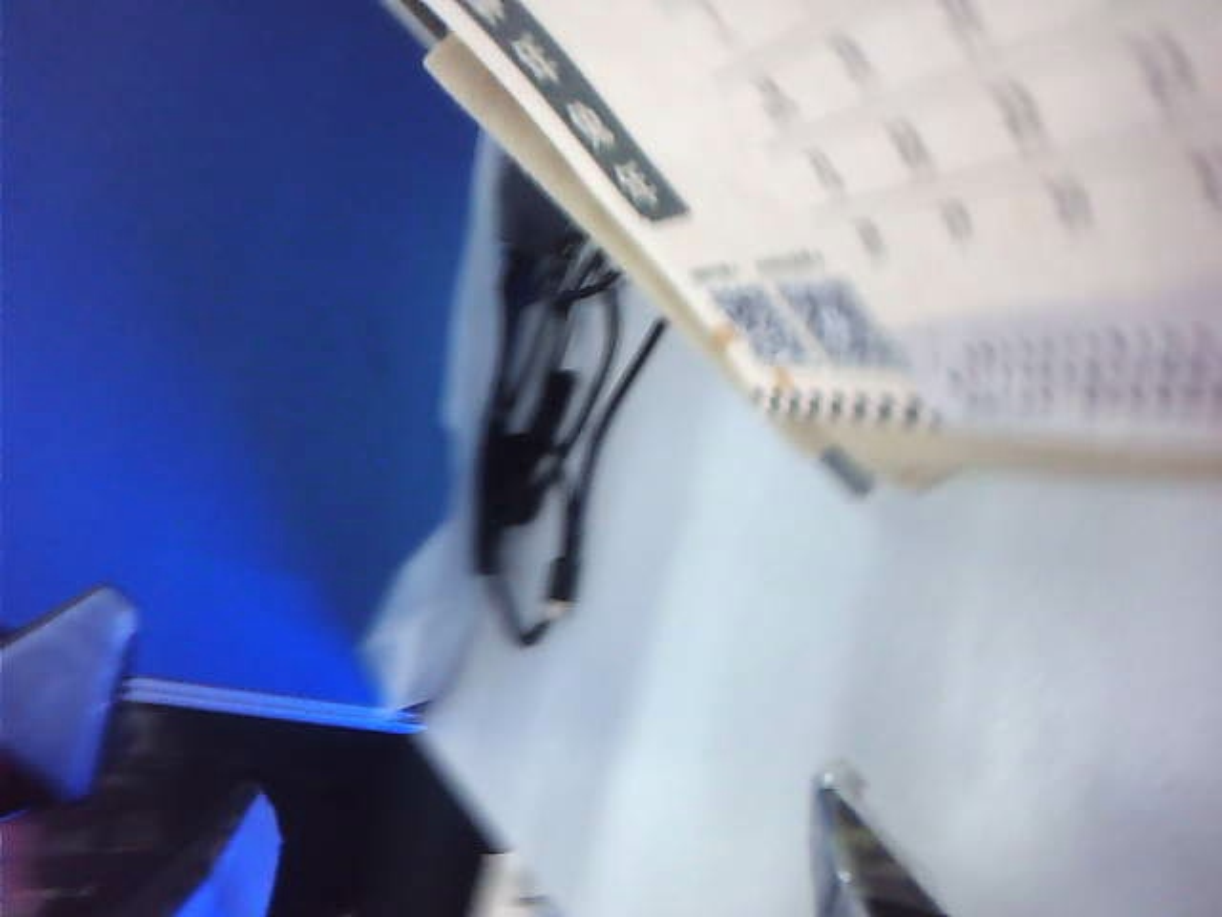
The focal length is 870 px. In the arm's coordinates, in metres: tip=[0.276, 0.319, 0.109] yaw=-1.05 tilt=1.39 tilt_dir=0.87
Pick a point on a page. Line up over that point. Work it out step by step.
Page: at (955, 213)
Going straight down, the gripper lands at: (1096, 883)
Offset right in the image ~ 0.054 m (measured in the arm's xy plane; from this camera angle, the point appears left of the landing spot)
Offset up in the image ~ 0.052 m
Image right, in the arm's axes = (cos(yaw), sin(yaw)) = (cos(-1.05), sin(-1.05)) = (0.498, -0.867)
Image up, in the arm's axes = (-sin(yaw), cos(yaw)) = (0.867, 0.498)
Move = offset right * image right + offset up * image up = 0.054 * (0.498, -0.867) + 0.052 * (0.867, 0.498) = (0.072, -0.021) m
New position = tip + move = (0.276, 0.319) + (0.072, -0.021) = (0.348, 0.298) m
Distance to move = sqrt(0.072**2 + (-0.021)**2) = 0.075 m
Lined up before the move (within 0.02 m)? 0.075 >= 0.02, so no
